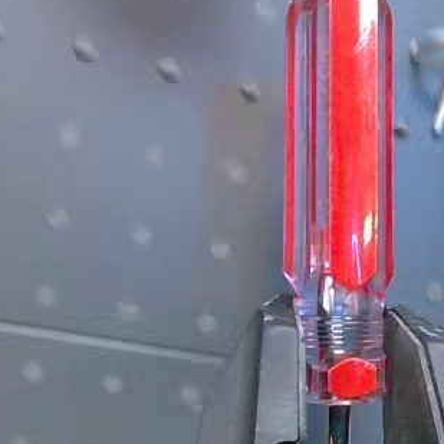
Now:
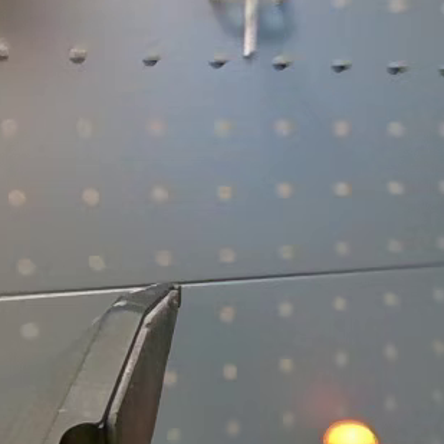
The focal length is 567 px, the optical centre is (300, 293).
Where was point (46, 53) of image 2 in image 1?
[217, 82]
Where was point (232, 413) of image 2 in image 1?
out of view
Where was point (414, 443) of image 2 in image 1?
out of view
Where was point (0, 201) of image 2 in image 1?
[122, 234]
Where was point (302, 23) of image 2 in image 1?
out of view
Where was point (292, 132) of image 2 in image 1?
out of view
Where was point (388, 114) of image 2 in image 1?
out of view
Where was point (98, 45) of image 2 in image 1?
[275, 84]
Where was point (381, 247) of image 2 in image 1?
out of view
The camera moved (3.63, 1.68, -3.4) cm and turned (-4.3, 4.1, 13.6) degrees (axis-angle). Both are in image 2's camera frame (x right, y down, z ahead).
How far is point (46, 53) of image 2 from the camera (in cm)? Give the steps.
In image 1: (217, 82)
Lens distortion: small
Corrected for the turn = (217, 82) rotated by (4.3, -4.1, -13.6) degrees = (117, 60)
Disparity in x = 117 - 46 = 71 px
Pixels from centre = 117 - 300 = -183 px
Depth = (focal length * move right - pixels from centre * move ahead) / disparity = (567 * 3.63 - (-183) * (-3.4)) / 71 = (2058.21 - 622.2) / 71 = 1436.01 / 71 = 20.2 cm
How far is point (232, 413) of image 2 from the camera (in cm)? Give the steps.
In image 1: out of view, so can't triangulate
Estimated depth ~ 23.8 cm
